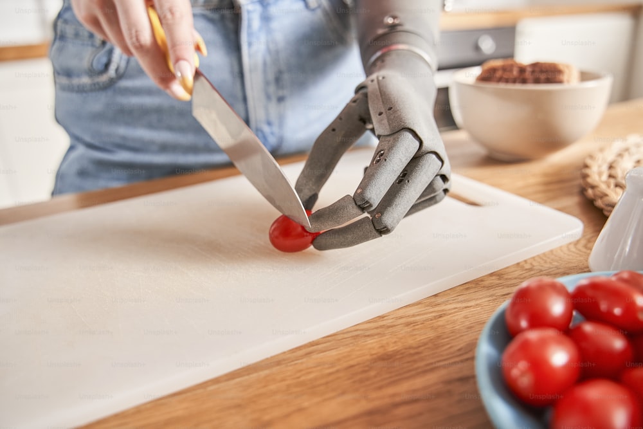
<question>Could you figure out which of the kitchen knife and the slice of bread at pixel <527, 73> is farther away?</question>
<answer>The farther one is the slice of bread.</answer>
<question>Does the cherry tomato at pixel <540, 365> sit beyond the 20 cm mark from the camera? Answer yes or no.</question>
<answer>yes</answer>
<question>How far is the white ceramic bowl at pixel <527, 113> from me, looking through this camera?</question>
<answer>Roughly 65 cm.</answer>
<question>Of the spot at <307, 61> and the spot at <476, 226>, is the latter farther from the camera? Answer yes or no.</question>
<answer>no</answer>
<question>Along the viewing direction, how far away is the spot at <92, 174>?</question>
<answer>I'd say 73 cm.</answer>
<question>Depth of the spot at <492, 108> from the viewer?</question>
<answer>The camera is 66 cm from the spot at <492, 108>.</answer>
